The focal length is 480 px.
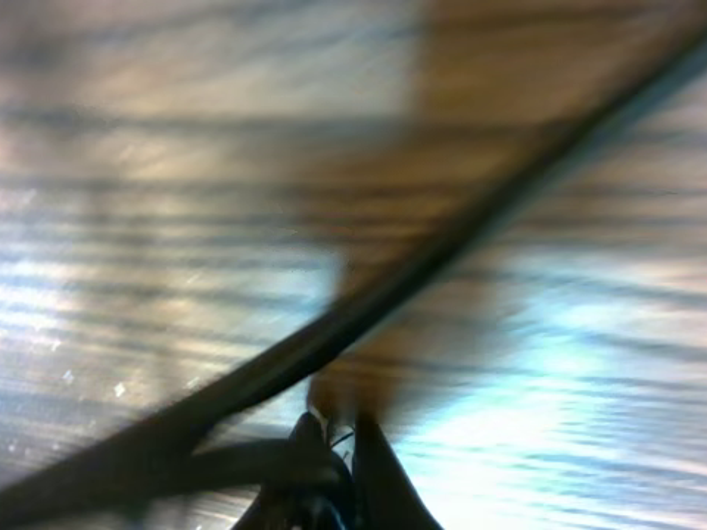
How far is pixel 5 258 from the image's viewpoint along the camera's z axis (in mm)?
91

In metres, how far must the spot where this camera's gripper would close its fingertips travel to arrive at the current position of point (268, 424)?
0.018

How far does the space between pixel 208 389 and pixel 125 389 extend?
0.022m

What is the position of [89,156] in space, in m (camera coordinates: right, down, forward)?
(-0.041, -0.017, 0.074)

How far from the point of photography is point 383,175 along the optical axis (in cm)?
6.6

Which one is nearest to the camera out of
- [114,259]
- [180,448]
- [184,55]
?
[184,55]

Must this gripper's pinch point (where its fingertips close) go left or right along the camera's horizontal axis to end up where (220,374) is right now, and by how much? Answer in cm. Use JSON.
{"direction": "left", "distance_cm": 2.6}

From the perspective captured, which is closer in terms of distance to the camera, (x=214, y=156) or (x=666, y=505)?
(x=214, y=156)

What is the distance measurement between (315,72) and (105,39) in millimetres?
29

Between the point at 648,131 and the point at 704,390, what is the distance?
1.78 inches

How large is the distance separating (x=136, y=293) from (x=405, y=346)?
51 millimetres

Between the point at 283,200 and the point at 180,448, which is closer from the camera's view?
the point at 283,200

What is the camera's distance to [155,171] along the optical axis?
0.073 m

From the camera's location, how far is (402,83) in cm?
5.9

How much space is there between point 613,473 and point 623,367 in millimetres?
27

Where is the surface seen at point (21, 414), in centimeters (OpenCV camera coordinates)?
(-8.6, 3.9, 12.2)

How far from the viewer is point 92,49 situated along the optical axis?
0.210 feet

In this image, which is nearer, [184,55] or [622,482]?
[184,55]

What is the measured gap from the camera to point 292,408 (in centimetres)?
9.7

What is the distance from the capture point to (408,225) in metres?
0.069

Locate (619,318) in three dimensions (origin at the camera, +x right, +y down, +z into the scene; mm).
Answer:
(39, 8, 71)

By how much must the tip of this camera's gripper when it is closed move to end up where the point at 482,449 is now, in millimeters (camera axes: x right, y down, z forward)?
(26, 2, -2)

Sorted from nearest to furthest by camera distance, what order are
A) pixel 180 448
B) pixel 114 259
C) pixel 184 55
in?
pixel 184 55
pixel 114 259
pixel 180 448

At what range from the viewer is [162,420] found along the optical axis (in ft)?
0.358

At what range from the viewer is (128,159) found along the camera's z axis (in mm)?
73

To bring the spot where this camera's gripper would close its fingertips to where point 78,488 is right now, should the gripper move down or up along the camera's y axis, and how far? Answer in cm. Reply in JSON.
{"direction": "down", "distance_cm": 3.0}
